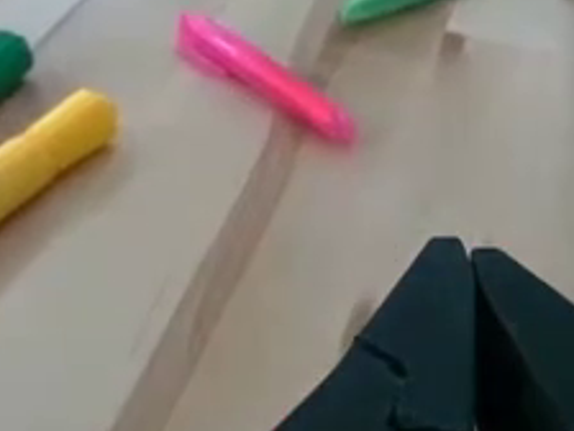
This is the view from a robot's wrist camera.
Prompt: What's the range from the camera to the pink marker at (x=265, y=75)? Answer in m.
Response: That's 0.281 metres.

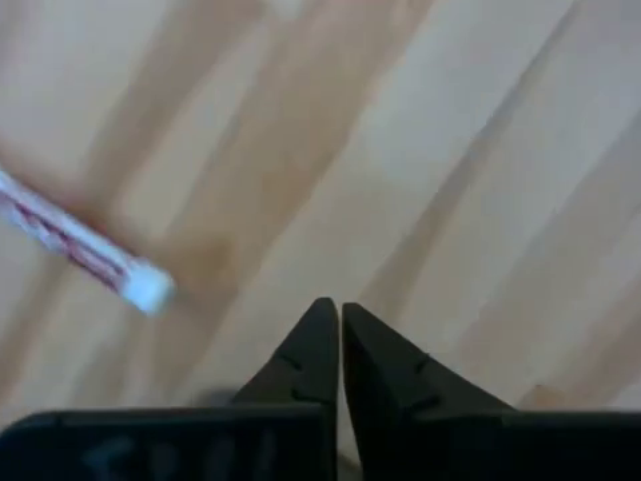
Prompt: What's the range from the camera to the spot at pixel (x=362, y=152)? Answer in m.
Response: That's 0.174 metres.

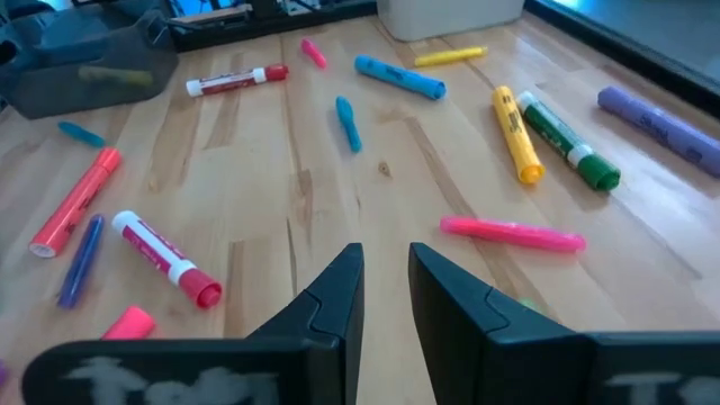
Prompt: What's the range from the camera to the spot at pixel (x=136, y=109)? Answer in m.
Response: That's 0.440 metres.

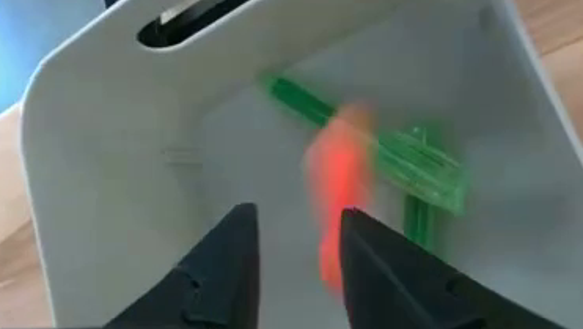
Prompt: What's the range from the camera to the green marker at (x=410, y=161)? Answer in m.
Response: That's 0.170 metres.

